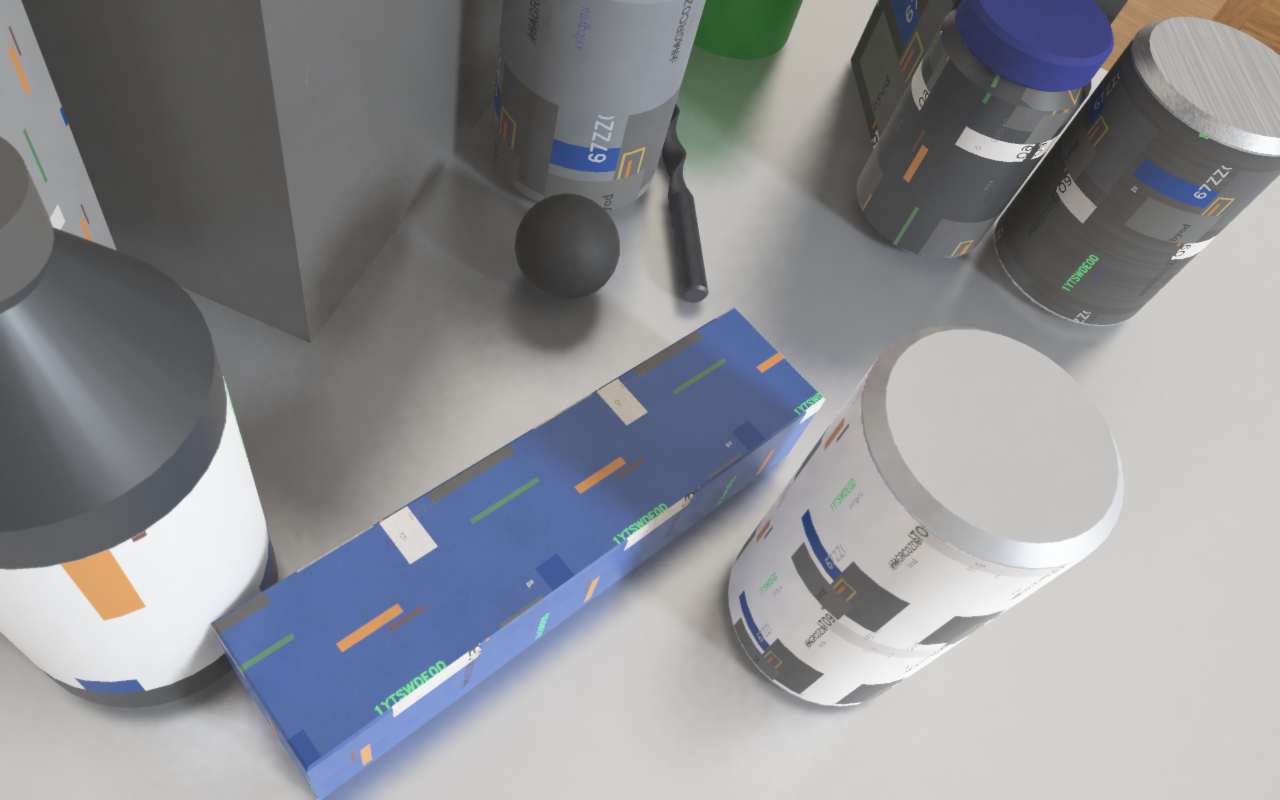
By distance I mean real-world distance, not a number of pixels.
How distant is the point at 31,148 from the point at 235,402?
105 millimetres

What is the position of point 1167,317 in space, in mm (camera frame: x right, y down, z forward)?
(242, -38, 439)

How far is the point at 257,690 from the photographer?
23.7 cm

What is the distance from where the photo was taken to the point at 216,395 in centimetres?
19.9

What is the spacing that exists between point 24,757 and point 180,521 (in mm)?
110

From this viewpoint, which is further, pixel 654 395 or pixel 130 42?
pixel 654 395

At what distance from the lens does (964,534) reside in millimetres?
208

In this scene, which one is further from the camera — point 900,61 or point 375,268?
point 900,61

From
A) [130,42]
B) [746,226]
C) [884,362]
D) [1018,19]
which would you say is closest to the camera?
[884,362]

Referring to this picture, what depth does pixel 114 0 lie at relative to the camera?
0.242 m

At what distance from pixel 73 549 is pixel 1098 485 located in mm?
218

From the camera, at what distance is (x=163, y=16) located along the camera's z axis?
24.0 cm

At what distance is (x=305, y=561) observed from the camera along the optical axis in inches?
11.72

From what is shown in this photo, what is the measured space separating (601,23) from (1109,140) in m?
0.199

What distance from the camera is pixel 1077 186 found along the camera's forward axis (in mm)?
381

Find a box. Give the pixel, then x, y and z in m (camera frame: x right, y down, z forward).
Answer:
(509,548), at (-0.037, 0.042, 0.271)

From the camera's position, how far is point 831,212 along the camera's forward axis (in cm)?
43.1

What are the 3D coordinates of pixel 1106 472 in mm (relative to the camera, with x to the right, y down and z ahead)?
(109, 17, 223)
